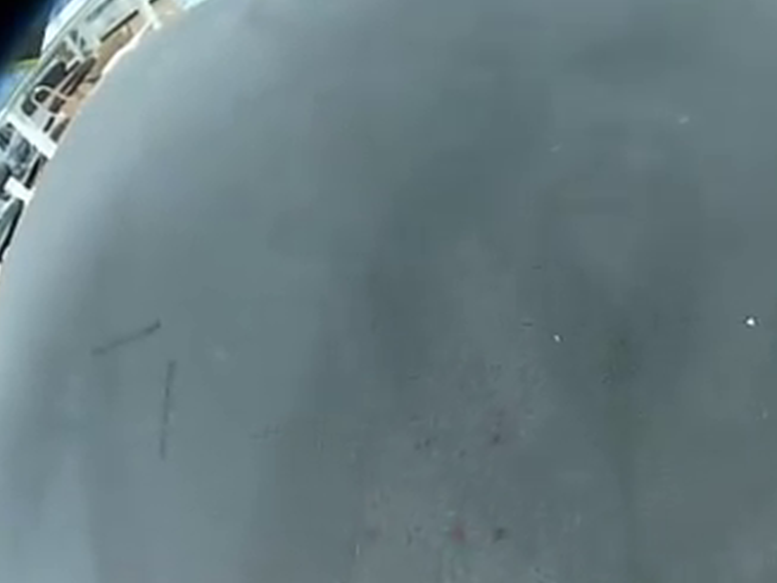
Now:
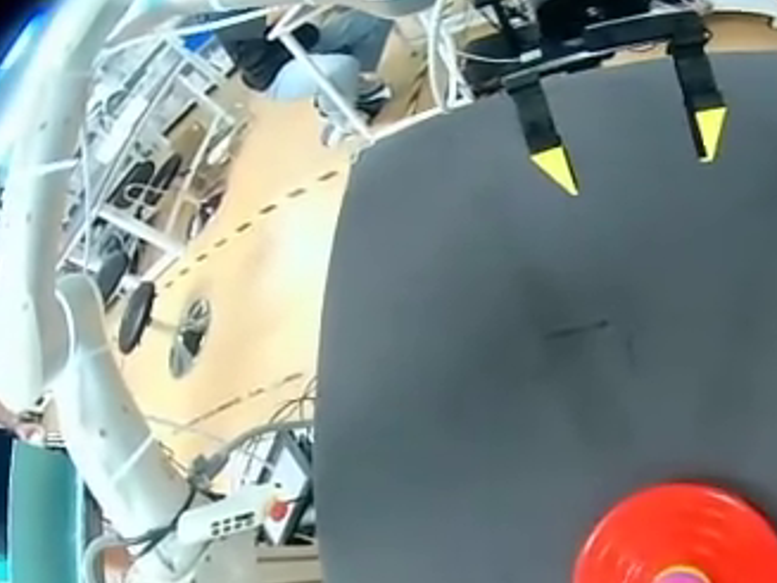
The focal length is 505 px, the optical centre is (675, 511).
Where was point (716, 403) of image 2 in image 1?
[262, 539]
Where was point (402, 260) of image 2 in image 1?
out of view
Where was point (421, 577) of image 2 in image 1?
out of view
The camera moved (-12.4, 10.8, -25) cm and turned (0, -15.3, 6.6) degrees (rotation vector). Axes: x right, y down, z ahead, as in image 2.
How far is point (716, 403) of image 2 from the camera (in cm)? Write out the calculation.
In image 1: (262, 539)
Lens distortion: too large to triangulate
Depth by eye ≈ 39.8 cm
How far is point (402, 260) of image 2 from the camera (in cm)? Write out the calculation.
In image 1: out of view, so can't triangulate
Depth by eye ≈ 42.9 cm
